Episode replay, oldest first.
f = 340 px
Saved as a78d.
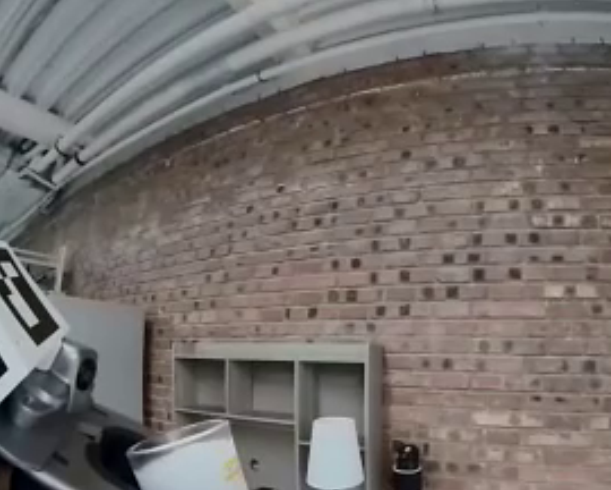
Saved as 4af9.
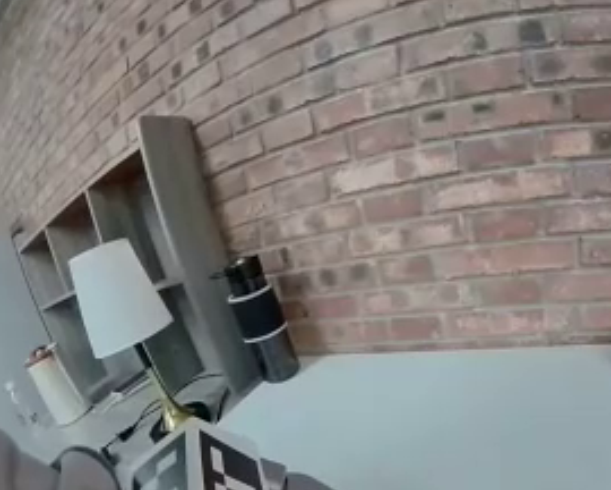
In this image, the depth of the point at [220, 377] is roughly 2.8 feet.
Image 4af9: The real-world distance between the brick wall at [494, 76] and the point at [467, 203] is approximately 0.7 feet.
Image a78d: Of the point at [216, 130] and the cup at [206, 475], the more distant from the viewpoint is the point at [216, 130].
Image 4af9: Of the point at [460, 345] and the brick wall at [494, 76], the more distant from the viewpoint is the point at [460, 345].
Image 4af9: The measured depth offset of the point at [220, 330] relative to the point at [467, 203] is 0.7 feet.
